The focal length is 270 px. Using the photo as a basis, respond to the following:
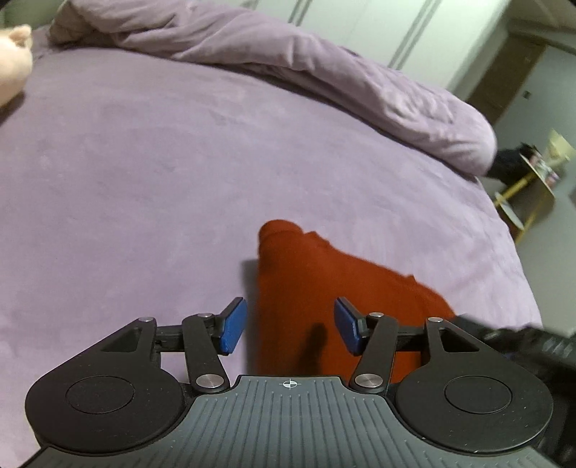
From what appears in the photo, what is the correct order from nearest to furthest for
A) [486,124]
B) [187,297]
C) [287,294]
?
[287,294], [187,297], [486,124]

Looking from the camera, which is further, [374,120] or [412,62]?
[412,62]

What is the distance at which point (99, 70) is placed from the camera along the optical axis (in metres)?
0.411

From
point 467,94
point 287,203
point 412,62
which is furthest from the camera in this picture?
point 467,94

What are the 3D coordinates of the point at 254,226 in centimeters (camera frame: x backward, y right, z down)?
(-28.6, -3.7, -1.2)

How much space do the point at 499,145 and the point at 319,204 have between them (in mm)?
2894

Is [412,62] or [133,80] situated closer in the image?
[133,80]

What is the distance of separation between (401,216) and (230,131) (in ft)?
0.997

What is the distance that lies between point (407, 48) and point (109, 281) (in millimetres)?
2111

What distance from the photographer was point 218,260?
0.244 metres

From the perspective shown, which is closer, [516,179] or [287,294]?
[287,294]

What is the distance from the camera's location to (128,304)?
0.606 ft

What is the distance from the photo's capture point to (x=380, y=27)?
53.91 inches

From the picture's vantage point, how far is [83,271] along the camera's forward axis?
0.596 feet

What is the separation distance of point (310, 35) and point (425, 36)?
148.7 centimetres

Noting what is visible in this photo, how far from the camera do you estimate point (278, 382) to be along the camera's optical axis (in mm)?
62

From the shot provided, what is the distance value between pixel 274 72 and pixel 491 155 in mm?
715

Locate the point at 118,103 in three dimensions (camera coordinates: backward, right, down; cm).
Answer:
(-35.0, -29.4, -23.1)

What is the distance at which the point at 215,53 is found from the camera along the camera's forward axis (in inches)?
21.54

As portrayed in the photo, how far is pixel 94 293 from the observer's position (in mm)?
175

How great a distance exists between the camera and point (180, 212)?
0.263 meters

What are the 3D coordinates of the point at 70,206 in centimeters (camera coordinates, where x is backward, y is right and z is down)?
(-21.0, -22.9, -3.3)

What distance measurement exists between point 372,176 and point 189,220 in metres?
0.331
